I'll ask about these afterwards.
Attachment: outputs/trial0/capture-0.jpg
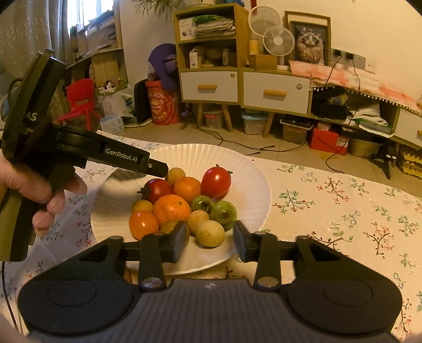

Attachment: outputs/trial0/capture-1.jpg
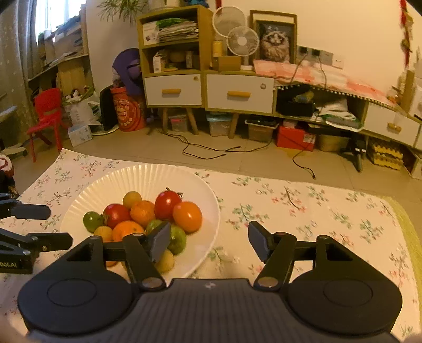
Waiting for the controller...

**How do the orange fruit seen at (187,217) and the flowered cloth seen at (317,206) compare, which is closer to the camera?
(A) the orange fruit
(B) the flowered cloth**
A

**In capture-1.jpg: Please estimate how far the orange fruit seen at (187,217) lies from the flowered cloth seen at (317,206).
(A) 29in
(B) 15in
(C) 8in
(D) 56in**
C

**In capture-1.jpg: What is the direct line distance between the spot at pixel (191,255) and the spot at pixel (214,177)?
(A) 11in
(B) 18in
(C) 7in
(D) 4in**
C

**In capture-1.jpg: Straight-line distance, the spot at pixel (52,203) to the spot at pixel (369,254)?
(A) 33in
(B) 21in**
B

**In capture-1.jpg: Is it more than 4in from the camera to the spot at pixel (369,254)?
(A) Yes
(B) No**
A

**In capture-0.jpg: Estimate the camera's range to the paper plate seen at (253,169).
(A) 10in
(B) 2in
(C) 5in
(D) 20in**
A

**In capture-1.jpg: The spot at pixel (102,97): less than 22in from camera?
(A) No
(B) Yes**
A

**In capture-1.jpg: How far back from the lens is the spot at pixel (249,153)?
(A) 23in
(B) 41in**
B

